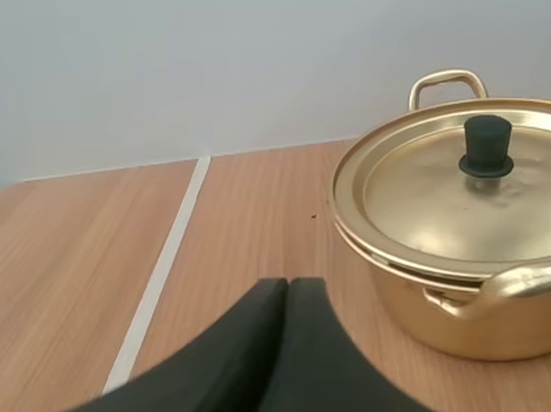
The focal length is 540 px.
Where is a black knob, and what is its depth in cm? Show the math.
Location: (488, 145)
Edge pixels: (485, 115), (485, 177)
Size in pixels = 177 − 115 = 62 px
True size ≈ 3.3 cm
Distance from the camera = focal length × true size / size in pixels = 540 × 3.3 / 62 = 28.7 cm
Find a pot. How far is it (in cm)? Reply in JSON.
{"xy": [512, 321], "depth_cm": 23.4}
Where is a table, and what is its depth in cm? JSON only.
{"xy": [29, 313], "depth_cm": 34.3}
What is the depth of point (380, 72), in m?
0.462
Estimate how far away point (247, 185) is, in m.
0.454
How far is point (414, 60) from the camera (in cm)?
45.7
